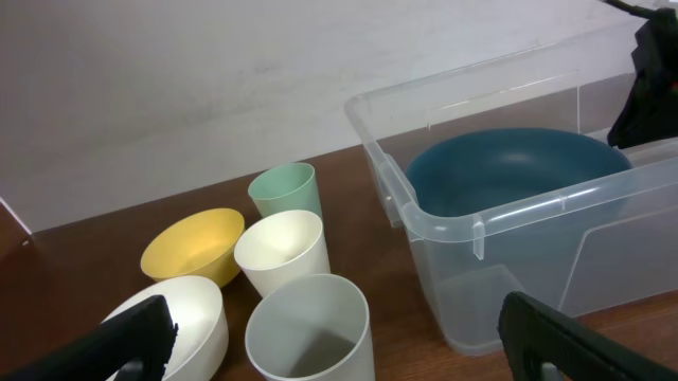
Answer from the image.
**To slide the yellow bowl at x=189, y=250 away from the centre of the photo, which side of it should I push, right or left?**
right

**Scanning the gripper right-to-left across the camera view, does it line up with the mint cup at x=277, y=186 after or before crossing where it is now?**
after

